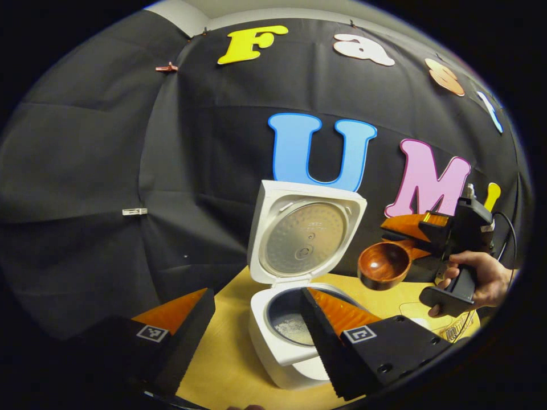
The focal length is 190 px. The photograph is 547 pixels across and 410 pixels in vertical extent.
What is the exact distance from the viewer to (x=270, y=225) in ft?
1.06

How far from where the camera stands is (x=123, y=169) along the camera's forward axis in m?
0.50

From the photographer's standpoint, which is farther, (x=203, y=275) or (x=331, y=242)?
(x=203, y=275)

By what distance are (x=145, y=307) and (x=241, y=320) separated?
1.785ft

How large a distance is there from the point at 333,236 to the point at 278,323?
0.28 m

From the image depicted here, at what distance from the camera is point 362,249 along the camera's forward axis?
2.080 ft

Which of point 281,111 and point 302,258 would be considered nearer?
point 302,258

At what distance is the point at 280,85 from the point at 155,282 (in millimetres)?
1052

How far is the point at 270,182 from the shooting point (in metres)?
0.31

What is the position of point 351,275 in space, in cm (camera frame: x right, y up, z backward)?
(35.6, -34.9, -70.7)

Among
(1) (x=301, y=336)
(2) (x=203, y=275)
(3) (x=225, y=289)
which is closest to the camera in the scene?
(1) (x=301, y=336)

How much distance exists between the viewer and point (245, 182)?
65.6cm

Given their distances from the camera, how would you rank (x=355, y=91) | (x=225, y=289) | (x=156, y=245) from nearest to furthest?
(x=355, y=91)
(x=225, y=289)
(x=156, y=245)

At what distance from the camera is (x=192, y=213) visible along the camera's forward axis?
724 millimetres

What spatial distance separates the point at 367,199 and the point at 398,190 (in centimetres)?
12.3

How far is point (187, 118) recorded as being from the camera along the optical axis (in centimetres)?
62.0

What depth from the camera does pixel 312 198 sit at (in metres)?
0.33

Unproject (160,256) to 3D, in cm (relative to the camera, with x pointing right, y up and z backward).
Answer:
(-49.2, -25.8, -66.2)

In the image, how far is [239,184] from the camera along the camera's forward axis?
665 millimetres

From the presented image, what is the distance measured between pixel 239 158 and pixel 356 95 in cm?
49.0

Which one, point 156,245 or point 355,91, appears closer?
point 355,91

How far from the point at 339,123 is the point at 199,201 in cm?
63.6

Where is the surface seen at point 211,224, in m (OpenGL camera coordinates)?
(-0.269, -0.094, -0.754)
